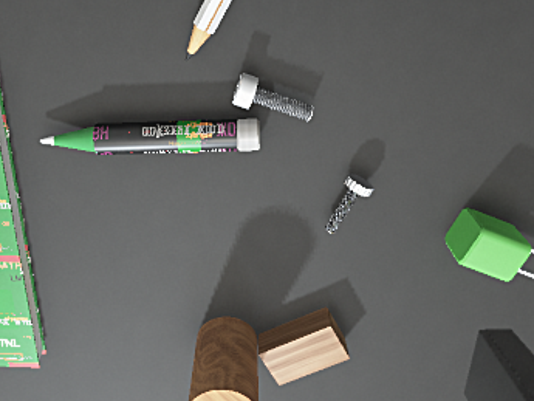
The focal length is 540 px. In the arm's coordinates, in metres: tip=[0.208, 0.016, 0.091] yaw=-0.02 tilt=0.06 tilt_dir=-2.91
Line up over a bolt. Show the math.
Bolt: at (268, 98)
Where the gripper would land: (237, 107)
Gap right in the image ≈ 0.015 m
Gap up in the image ≈ 0.008 m
Image right, in the arm's axes = (cos(yaw), sin(yaw)) = (cos(-0.02), sin(-0.02)) = (1.000, -0.020)
Image up, in the arm's axes = (-sin(yaw), cos(yaw)) = (0.020, 1.000)
Move = gap right × image right + gap up × image up = 0.015 × (1.000, -0.020) + 0.008 × (0.020, 1.000) = (0.015, 0.008) m
Target = tip + move = (0.208, 0.016) + (0.015, 0.008) = (0.223, 0.024) m
Distance to move = √(0.015² + 0.008²) = 0.017 m
Lined up before the move (within 0.02 m)? 0.017 < 0.02, so yes
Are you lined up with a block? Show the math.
Block: at (302, 346)
Where the gripper would land: (237, 107)
Gap right in the image ≈ 0.039 m
Gap up in the image ≈ -0.132 m
Image right, in the arm's axes = (cos(yaw), sin(yaw)) = (cos(-0.02), sin(-0.02)) = (1.000, -0.020)
Image up, in the arm's axes = (-sin(yaw), cos(yaw)) = (0.020, 1.000)
Move = gap right × image right + gap up × image up = 0.039 × (1.000, -0.020) + (-0.132) × (0.020, 1.000) = (0.036, -0.133) m
Target = tip + move = (0.208, 0.016) + (0.036, -0.133) = (0.244, -0.117) m
Distance to move = √(0.036² + (-0.133)²) = 0.138 m
Lined up (within 0.02 m)? 0.138 ≥ 0.02, so no
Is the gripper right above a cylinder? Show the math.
Cylinder: at (225, 381)
Where the gripper would land: (237, 107)
Gap right in the image ≈ -0.003 m
Gap up in the image ≈ -0.127 m
Image right, in the arm's axes = (cos(yaw), sin(yaw)) = (cos(-0.02), sin(-0.02)) = (1.000, -0.020)
Image up, in the arm's axes = (-sin(yaw), cos(yaw)) = (0.020, 1.000)
Move = gap right × image right + gap up × image up = -0.003 × (1.000, -0.020) + (-0.127) × (0.020, 1.000) = (-0.006, -0.127) m
Target = tip + move = (0.208, 0.016) + (-0.006, -0.127) = (0.202, -0.111) m
Distance to move = √((-0.006)² + (-0.127)²) = 0.127 m
Lined up (within 0.02 m)? 0.127 ≥ 0.02, so no
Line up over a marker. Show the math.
Marker: at (163, 137)
Where the gripper would land: (237, 107)
Gap right in the image ≈ -0.035 m
Gap up in the image ≈ -0.010 m
Image right, in the arm's axes = (cos(yaw), sin(yaw)) = (cos(-0.02), sin(-0.02)) = (1.000, -0.020)
Image up, in the arm's axes = (-sin(yaw), cos(yaw)) = (0.020, 1.000)
Move = gap right × image right + gap up × image up = -0.035 × (1.000, -0.020) + (-0.010) × (0.020, 1.000) = (-0.035, -0.009) m
Target = tip + move = (0.208, 0.016) + (-0.035, -0.009) = (0.173, 0.007) m
Distance to move = √((-0.035)² + (-0.009)²) = 0.036 m
Lined up before the move (within 0.02 m)? 0.036 ≥ 0.02, so no
